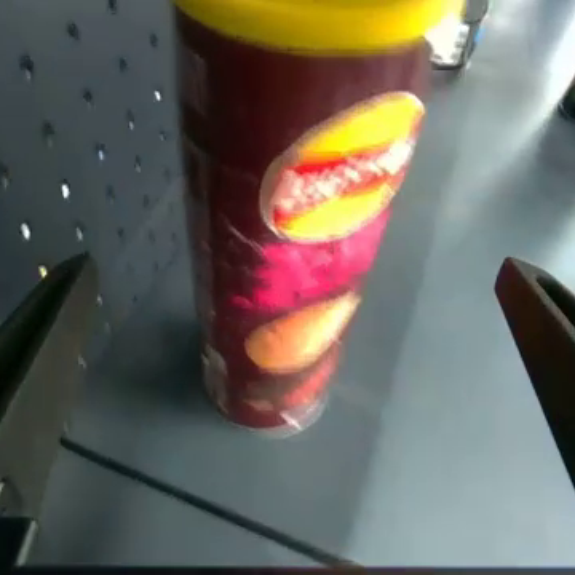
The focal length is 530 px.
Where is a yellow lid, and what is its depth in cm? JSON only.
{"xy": [291, 24], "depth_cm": 9.8}
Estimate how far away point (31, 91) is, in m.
0.178
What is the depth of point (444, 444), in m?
0.260
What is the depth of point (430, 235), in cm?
35.4
